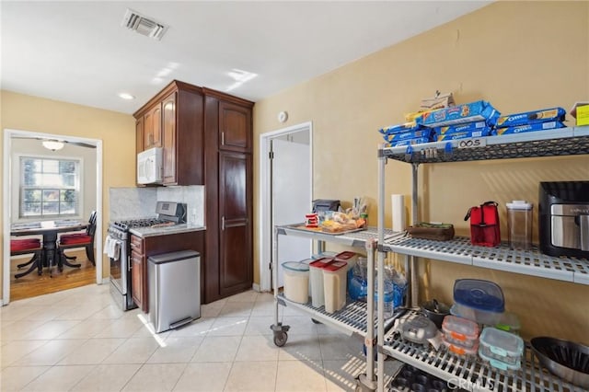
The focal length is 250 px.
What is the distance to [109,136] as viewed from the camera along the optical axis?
141 inches

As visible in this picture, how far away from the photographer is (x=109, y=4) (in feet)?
5.12

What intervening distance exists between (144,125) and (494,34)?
151 inches

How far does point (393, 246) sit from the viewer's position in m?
1.39

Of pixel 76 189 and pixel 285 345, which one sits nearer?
pixel 285 345

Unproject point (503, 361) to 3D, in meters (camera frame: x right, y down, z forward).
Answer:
(0.98, 0.77, 1.15)

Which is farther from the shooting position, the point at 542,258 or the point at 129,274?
the point at 129,274

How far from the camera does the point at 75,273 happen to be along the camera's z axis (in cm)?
398

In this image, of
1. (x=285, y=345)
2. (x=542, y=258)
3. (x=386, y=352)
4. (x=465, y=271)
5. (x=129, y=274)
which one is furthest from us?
(x=129, y=274)

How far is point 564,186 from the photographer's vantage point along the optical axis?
109 centimetres

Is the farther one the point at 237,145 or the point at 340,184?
the point at 237,145

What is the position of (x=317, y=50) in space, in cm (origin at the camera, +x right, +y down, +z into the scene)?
(19, -121, 206)

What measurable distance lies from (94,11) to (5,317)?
3.14m

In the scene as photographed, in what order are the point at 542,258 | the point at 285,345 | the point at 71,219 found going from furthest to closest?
the point at 71,219 > the point at 285,345 > the point at 542,258

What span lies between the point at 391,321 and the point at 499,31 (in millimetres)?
1912

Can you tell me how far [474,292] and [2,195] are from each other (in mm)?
4719

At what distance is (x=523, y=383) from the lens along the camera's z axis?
109 cm

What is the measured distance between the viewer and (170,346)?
2.08 metres

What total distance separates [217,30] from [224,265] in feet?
7.92

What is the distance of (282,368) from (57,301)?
2.99 meters

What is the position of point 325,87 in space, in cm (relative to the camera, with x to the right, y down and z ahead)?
(31, -107, 245)

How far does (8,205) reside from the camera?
9.57 feet

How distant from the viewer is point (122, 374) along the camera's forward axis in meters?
1.75
